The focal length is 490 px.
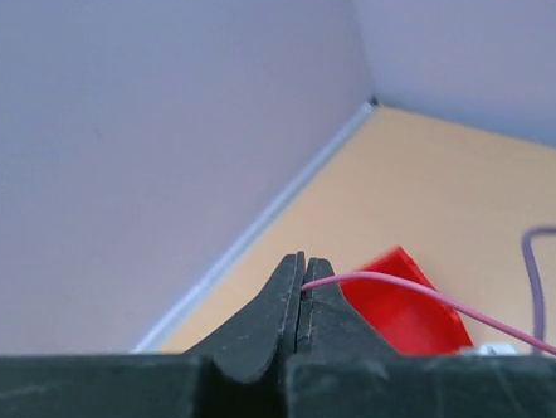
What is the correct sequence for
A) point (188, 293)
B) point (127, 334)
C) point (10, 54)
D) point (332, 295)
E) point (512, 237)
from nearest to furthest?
point (332, 295), point (10, 54), point (512, 237), point (127, 334), point (188, 293)

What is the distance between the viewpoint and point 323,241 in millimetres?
849

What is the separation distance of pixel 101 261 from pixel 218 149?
9.60 inches

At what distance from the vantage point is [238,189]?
870 mm

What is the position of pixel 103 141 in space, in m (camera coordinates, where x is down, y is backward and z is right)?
(-0.087, -0.659, -0.223)

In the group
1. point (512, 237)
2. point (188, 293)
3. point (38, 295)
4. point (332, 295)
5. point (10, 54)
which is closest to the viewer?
point (332, 295)

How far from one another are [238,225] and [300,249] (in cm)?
12.6

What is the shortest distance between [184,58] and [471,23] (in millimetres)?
466

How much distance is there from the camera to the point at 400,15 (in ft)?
2.866

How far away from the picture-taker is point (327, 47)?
91.2cm

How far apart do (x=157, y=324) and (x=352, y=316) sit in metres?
0.788

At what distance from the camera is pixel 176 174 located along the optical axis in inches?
30.05

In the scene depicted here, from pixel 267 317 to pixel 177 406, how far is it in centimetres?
6.0

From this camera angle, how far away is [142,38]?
64.9 centimetres

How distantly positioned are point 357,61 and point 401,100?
12.6 centimetres

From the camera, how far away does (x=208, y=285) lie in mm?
872

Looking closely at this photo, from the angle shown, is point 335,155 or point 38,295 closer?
point 38,295

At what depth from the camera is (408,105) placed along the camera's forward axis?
1.019 m

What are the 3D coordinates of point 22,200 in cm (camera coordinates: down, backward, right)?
(-1.0, -61.0, -30.1)

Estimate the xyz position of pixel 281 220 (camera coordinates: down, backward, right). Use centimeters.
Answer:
(2.2, -91.6, 0.7)

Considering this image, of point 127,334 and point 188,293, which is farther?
point 188,293

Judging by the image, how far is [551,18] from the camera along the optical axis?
683 millimetres

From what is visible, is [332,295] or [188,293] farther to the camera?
[188,293]
